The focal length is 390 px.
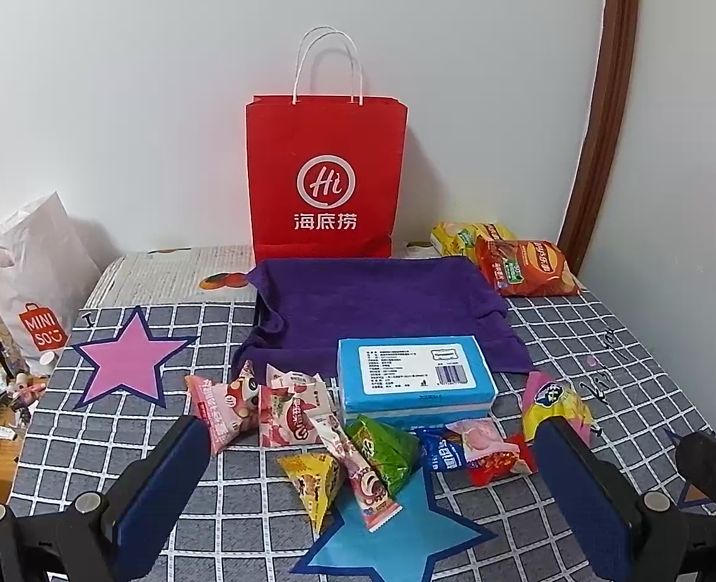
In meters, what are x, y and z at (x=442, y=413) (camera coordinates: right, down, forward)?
(0.086, 0.125, 0.375)

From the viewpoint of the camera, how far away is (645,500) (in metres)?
0.059

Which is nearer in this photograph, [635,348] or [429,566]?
[429,566]

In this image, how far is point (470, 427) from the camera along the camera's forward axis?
350mm

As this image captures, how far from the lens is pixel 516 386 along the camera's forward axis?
446 millimetres

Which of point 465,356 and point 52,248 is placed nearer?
point 465,356

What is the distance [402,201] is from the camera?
0.723 metres

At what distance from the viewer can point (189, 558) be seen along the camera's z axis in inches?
9.57

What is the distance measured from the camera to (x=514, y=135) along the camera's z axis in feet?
2.244

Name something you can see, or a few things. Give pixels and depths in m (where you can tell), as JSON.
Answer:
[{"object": "blue box", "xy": [413, 378], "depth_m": 0.374}, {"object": "white shop bag", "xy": [33, 280]}, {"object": "red candy packet", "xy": [497, 459], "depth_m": 0.333}, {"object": "red paper bag", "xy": [327, 179], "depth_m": 0.545}, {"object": "yellow triangle packet", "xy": [315, 484], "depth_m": 0.283}, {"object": "green packet", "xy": [382, 447], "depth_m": 0.319}]

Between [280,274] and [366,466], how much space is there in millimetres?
340

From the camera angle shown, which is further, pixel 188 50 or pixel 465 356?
pixel 188 50

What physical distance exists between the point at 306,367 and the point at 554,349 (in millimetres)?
347

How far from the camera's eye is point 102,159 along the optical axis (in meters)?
0.550

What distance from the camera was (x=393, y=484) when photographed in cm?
31.7

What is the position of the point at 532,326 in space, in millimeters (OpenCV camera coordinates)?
(264, 52, 546)

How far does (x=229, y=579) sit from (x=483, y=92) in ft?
2.586

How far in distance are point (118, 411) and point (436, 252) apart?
58.7cm
